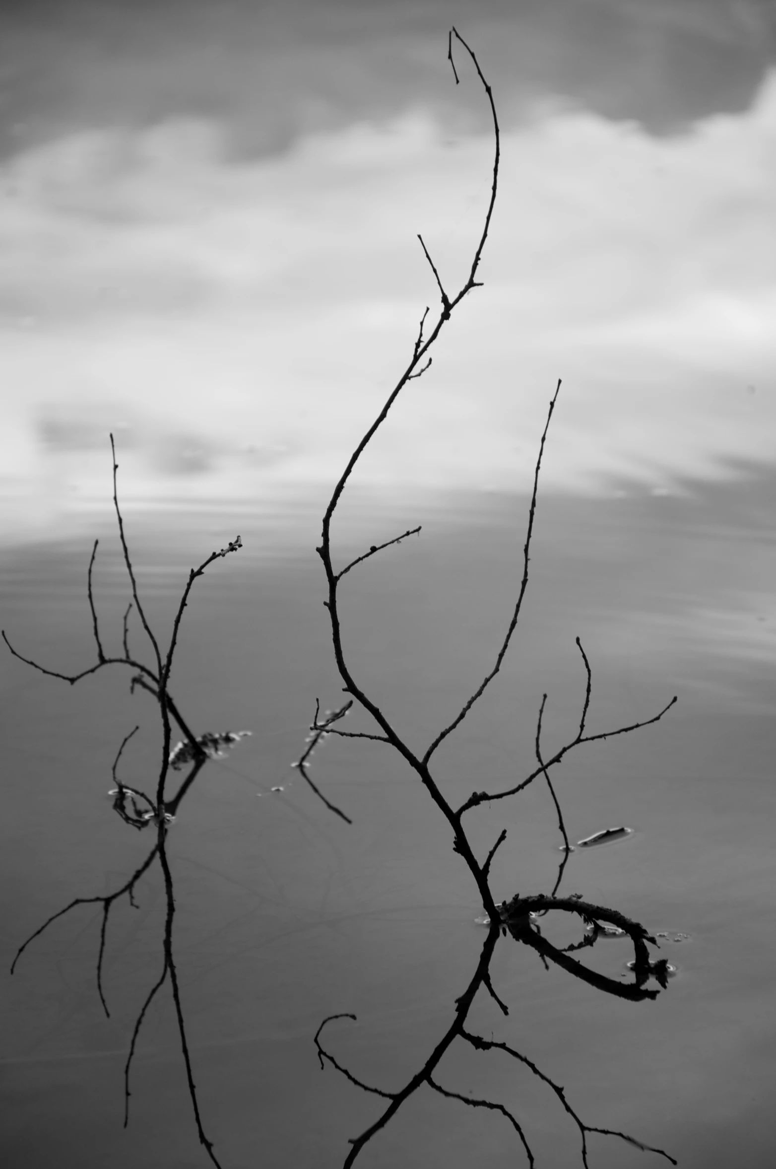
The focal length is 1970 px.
(1) Camera-to-floating debris at pixel 207,747 range? Tell me briefly.
Solution: Roughly 175 centimeters.
(2) Let me know the depth of the bare branch at pixel 523,590. Answer in a sentence.
Solution: It's roughly 130 centimeters from the lens.
(3) For this image, is the camera closer to the spot at 759,917 or not, when compared with the spot at 135,761? (yes/no)
Solution: Yes
(4) Determine the distance from the floating debris at pixel 207,747 to the bare branch at pixel 523,590. Tell me briefly.
Solution: roughly 53 centimeters
(5) Is the spot at 636,895 more than 300 centimeters from where the picture was taken? (yes/no)
Solution: No
(6) Compute the depth of the spot at 211,907 in camera coordinates. Answer in a sentence.
Solution: I'd say 146 centimeters.
